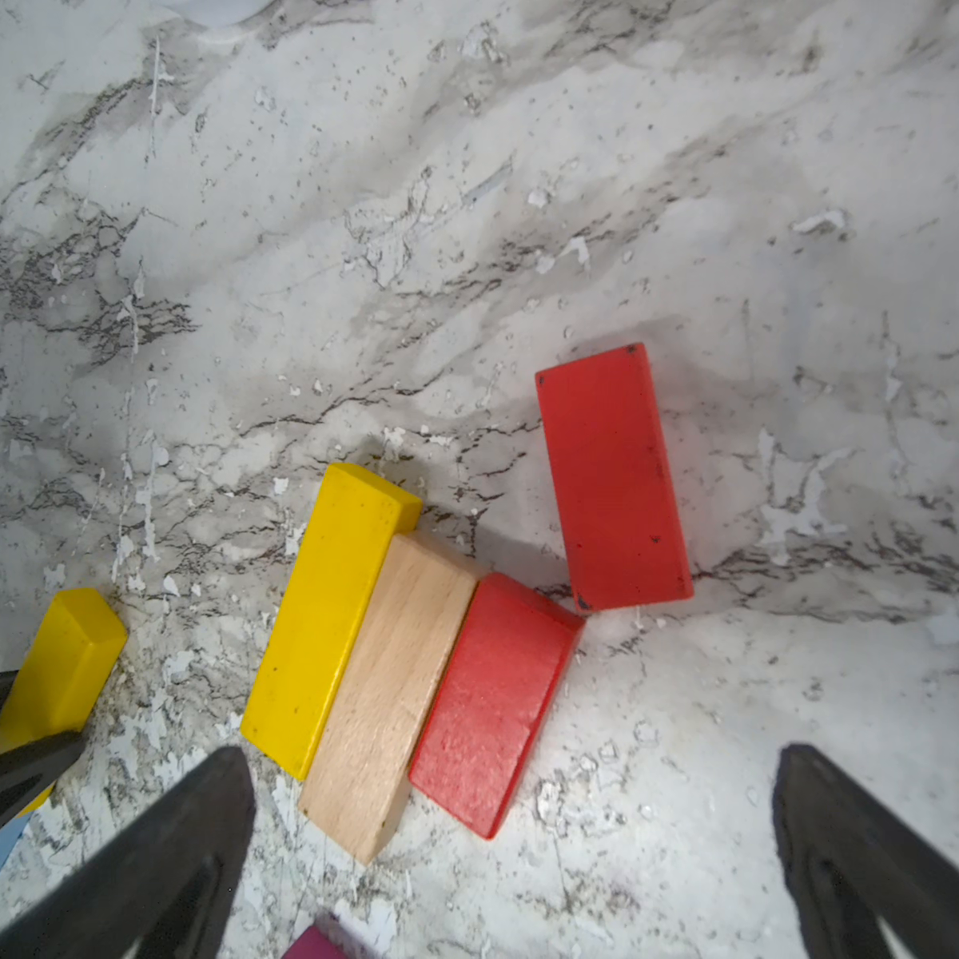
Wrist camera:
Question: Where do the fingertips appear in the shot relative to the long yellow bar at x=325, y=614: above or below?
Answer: below

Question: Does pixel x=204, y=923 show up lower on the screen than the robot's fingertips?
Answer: yes

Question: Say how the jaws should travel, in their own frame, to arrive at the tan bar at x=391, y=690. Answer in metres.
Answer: left by 0.033 metres, down by 0.037 metres, forward by 0.054 metres

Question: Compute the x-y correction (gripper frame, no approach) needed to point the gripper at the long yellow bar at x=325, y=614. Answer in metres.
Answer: left by 0.055 metres, down by 0.024 metres

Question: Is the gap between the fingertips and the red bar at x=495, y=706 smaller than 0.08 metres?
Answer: yes

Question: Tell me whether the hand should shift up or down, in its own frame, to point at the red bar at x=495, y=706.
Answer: down

